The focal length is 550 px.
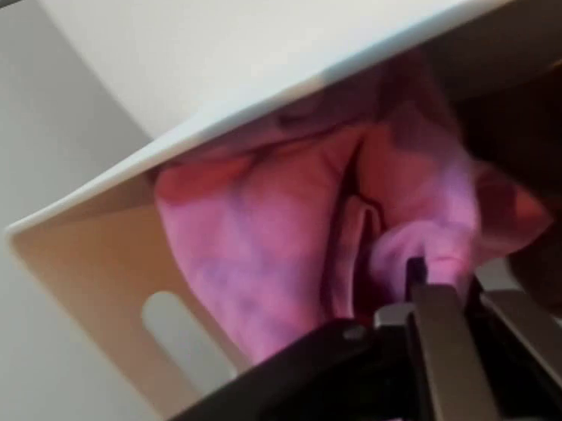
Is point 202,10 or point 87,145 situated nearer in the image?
point 202,10

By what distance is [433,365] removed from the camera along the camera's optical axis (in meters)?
0.097

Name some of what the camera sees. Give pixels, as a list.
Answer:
- pink shirt (287, 235)

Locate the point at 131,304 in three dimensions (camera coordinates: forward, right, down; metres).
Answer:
(0.393, -0.102, 0.065)

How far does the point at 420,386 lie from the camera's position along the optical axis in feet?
0.319

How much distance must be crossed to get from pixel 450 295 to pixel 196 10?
315 mm

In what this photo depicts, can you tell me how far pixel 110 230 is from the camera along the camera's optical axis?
1.285ft

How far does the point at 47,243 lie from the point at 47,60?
0.467 meters

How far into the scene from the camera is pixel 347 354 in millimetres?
107

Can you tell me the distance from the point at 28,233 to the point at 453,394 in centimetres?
32.0

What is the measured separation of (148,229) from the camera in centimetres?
41.2

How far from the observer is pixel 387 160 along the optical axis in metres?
0.173

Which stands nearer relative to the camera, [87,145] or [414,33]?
[414,33]

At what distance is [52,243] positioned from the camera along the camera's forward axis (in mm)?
364

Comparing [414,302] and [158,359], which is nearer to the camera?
[414,302]

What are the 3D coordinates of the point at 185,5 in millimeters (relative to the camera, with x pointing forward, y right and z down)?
(392, -64, -141)

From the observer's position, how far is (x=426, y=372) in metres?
0.096

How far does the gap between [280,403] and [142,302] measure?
0.323 m
